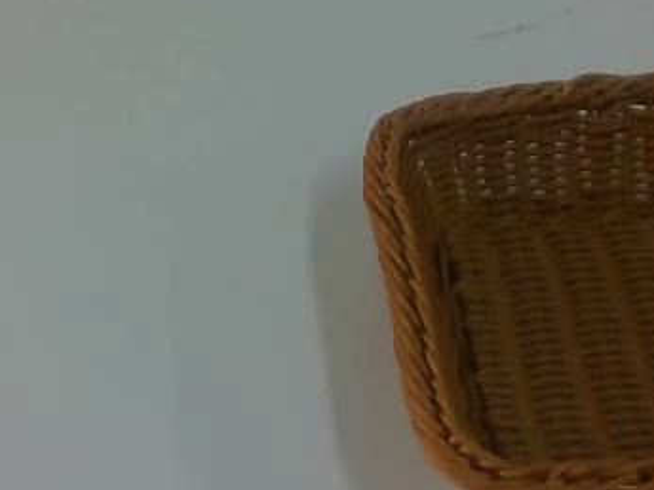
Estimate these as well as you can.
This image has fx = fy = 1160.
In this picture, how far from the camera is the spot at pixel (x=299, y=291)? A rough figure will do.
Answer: 522 mm
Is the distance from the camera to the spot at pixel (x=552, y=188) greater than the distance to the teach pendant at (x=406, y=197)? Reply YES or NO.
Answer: Not found
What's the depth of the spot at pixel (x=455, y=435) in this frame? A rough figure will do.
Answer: 402 mm
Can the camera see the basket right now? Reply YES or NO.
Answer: YES
